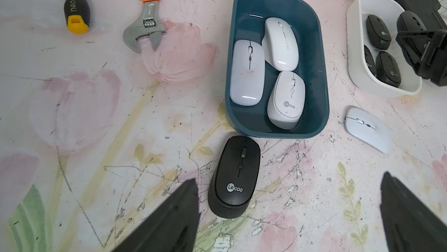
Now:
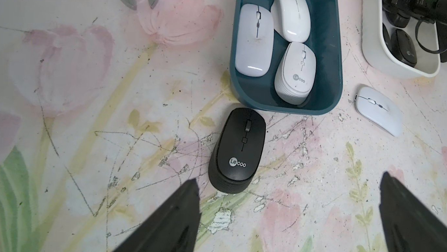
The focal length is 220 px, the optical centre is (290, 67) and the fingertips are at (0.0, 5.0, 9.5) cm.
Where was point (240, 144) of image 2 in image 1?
[237, 170]
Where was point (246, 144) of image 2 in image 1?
[242, 169]
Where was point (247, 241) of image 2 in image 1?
out of view
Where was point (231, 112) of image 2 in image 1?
[228, 140]
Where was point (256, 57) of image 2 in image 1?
[249, 87]
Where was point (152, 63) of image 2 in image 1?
[155, 100]
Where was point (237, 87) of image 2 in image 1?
[232, 117]
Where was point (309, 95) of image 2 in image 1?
[300, 120]
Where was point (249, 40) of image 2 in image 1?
[243, 72]
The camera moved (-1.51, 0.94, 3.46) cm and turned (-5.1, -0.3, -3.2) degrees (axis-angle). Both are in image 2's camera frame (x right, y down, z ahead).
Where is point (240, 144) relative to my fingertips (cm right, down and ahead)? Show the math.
Same point in image 1: (237, 170)
Lens distortion: small
Corrected for the turn = (237, 170) rotated by (5.1, 0.3, 3.2) degrees = (235, 144)
Shift in x = 235 - 240 = -5 px, too small to triangulate
Depth ≈ 27.3 cm
Right of the camera ≈ -6.3 cm
Down from the camera ≈ 9.0 cm
From the fingertips = (right, down, depth) - fingertips = (-6.3, 9.0, 27.3) - (0.0, 5.0, 9.5) = (-6.3, 4.0, 17.8) cm
If I closed now, would that point be between the fingertips? no
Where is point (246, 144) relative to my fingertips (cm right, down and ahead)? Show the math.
Same point in image 1: (242, 169)
Lens distortion: small
Corrected for the turn = (242, 169) rotated by (5.1, 0.3, 3.2) degrees = (240, 143)
Shift in x = 240 - 246 = -6 px, too small to triangulate
Depth ≈ 27.6 cm
Right of the camera ≈ -5.6 cm
Down from the camera ≈ 9.0 cm
From the fingertips = (right, down, depth) - fingertips = (-5.6, 9.0, 27.6) - (0.0, 5.0, 9.5) = (-5.6, 4.0, 18.1) cm
If I closed now, would that point be between the fingertips? no
